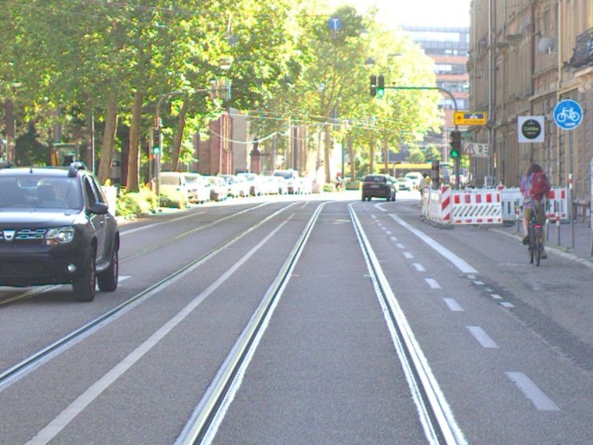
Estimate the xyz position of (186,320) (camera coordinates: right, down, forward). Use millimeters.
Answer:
(-1092, 979, 24262)

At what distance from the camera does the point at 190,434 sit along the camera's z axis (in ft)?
46.3

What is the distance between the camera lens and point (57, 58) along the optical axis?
79083 millimetres

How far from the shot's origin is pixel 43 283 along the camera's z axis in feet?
93.7

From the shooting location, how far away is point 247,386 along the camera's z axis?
1764cm

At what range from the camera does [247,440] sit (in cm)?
1385

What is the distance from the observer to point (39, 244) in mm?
28369

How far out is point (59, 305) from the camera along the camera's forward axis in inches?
1053

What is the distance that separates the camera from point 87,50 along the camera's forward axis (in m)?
77.1

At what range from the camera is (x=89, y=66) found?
2980 inches
